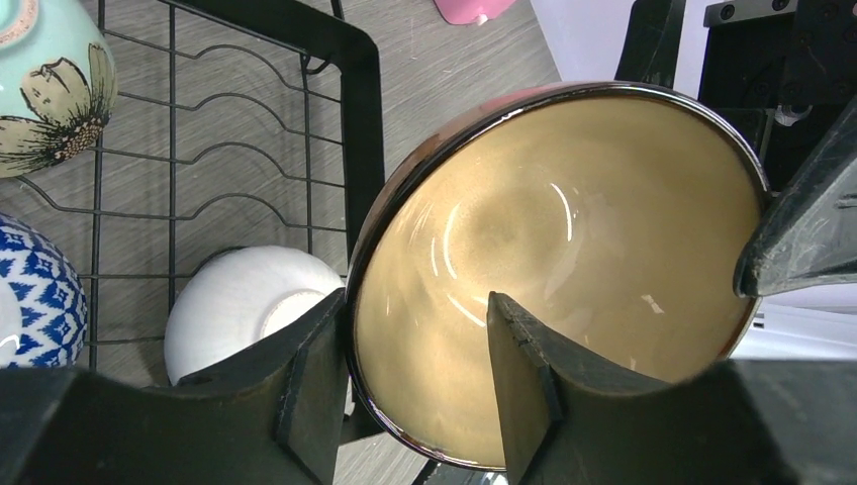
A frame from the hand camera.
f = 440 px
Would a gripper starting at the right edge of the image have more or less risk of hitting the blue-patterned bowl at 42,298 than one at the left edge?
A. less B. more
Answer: A
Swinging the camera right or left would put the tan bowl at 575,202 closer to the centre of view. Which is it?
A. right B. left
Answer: A
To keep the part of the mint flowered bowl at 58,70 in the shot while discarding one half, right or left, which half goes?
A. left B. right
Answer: B
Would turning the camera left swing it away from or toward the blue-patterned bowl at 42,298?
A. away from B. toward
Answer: B
